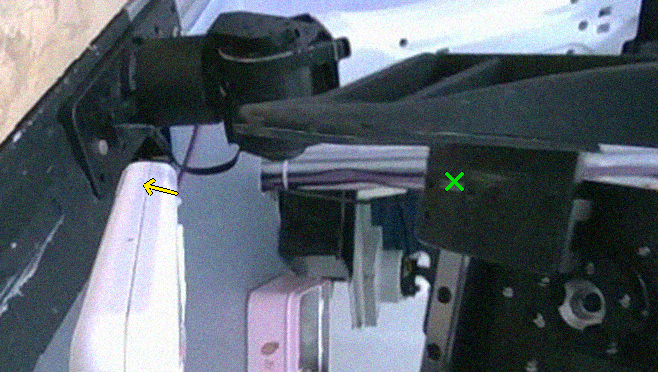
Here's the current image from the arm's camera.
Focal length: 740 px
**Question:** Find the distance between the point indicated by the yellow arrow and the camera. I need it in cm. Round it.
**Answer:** about 16 cm

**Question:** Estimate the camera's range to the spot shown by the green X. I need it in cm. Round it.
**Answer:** about 24 cm

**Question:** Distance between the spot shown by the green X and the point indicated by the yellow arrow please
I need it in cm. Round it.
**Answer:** about 11 cm

